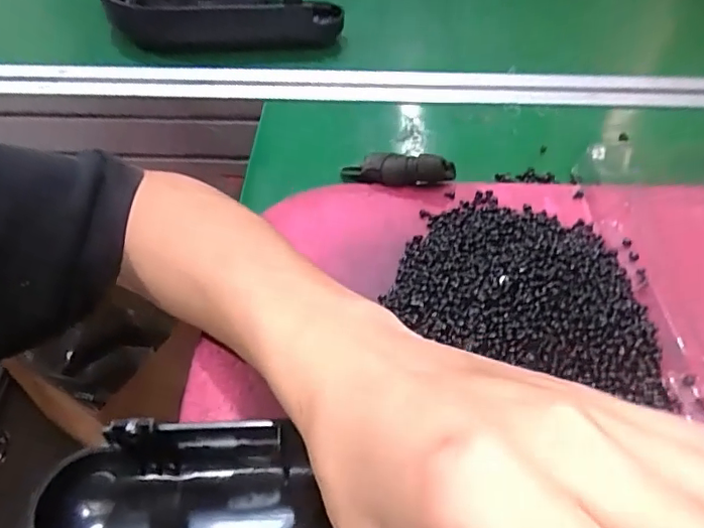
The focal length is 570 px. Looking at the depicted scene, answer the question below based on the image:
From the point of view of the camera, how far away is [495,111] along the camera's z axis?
427 mm

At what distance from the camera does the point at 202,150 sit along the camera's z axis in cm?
48.7

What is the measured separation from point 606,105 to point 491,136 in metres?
0.102

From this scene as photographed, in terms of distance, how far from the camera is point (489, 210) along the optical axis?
0.340 m

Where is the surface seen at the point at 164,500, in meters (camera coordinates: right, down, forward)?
(-0.075, 0.094, 0.228)

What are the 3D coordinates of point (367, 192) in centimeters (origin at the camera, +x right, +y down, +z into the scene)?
(1.0, -4.5, 35.9)

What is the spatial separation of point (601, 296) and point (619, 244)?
52 mm

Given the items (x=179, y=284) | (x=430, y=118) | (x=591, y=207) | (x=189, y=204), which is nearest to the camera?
(x=179, y=284)

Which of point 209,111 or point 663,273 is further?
point 209,111

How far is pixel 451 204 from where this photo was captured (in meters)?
0.352

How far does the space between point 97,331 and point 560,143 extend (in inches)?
37.63

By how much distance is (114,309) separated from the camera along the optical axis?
1.062m

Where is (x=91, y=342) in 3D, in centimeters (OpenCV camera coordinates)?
(-49.6, 14.9, 108.4)

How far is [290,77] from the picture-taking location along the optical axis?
0.465 m

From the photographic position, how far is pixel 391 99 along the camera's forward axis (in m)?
0.445

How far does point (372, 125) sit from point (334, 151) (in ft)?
0.145

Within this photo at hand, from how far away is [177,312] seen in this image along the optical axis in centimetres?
27.2

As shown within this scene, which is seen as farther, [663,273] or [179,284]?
[663,273]

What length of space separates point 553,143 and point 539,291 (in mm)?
159

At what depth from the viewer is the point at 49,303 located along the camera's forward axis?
284 millimetres

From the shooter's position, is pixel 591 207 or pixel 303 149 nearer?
pixel 591 207

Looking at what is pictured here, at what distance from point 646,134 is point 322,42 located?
268mm

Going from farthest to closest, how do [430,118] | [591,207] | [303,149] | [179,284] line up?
[303,149] > [430,118] > [591,207] > [179,284]
